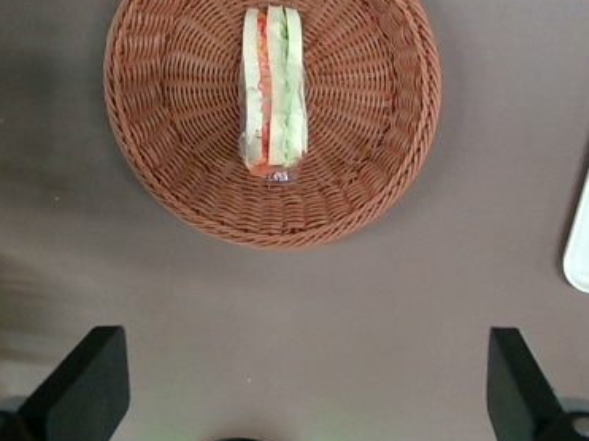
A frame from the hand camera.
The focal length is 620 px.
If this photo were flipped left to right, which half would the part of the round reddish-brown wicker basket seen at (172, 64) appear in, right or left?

Right

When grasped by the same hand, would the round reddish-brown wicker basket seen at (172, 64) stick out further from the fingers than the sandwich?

Yes

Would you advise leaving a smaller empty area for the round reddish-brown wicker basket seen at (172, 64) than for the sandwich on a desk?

No

